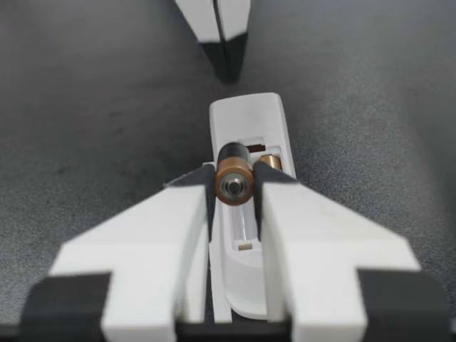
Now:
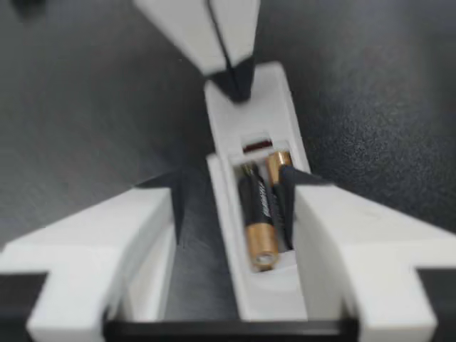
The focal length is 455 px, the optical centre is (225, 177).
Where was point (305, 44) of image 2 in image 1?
[300, 85]
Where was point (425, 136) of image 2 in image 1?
[399, 164]
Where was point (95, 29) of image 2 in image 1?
[119, 56]
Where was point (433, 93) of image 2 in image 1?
[408, 132]
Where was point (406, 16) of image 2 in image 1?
[387, 74]
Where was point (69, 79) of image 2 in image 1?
[88, 91]
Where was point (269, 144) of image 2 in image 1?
[263, 149]
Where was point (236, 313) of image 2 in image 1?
[213, 299]
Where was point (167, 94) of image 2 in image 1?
[174, 111]
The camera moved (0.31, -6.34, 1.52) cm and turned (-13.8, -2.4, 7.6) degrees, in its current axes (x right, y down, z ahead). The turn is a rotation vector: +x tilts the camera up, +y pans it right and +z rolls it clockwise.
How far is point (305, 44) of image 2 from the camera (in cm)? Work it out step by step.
Match in image 1: (300, 85)
Lens distortion: small
With the camera's turn undone = (300, 85) rotated by (13.8, 2.4, -7.6) degrees = (305, -50)
Shift in y = -50 - 44 = -94 px
Pixels from centre = -50 - 177 = -227 px
Depth = (focal length * move down - pixels from centre * move ahead) / shift = (455 * (-6.34) - (-227) * 1.52) / (-94) = (-2884.7 - (-345.04)) / (-94) = -2539.66 / (-94) = 27.0 cm
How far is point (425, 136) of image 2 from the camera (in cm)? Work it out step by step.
Match in image 1: (399, 164)
Lens distortion: small
With the camera's turn undone = (399, 164) rotated by (13.8, 2.4, -7.6) degrees = (418, 24)
Shift in y = 24 - 136 = -112 px
Pixels from centre = 24 - 177 = -153 px
Depth = (focal length * move down - pixels from centre * move ahead) / shift = (455 * (-6.34) - (-153) * 1.52) / (-112) = (-2884.7 - (-232.56)) / (-112) = -2652.14 / (-112) = 23.7 cm
